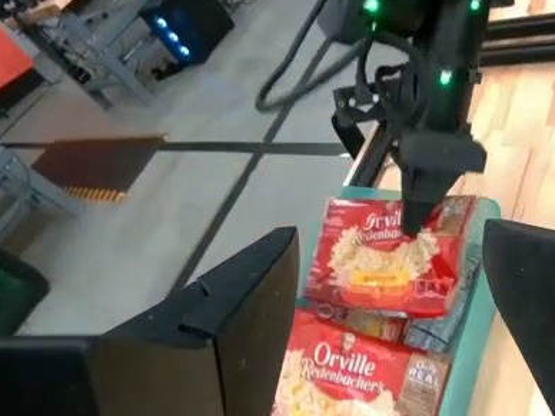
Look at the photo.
Would lifting the popcorn bag near (384, 270) straight up in the picture leave it on the left side of the image? no
Measured horizontally, which side edge of the photo is a longer distance from the teal basket near (478, 318): left or right? left
